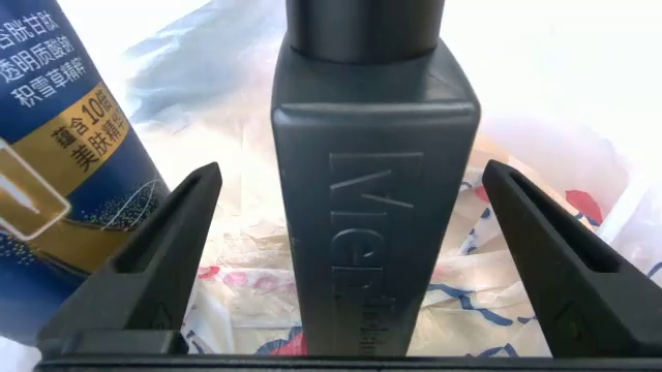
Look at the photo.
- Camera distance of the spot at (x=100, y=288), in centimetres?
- 6.8 cm
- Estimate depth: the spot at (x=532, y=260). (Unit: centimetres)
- 9.4 cm
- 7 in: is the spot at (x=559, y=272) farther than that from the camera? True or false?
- false
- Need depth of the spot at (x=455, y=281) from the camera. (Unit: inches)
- 5.3 in
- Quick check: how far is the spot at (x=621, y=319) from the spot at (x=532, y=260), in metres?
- 0.030 m
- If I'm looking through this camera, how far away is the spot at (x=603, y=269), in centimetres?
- 8.0 cm
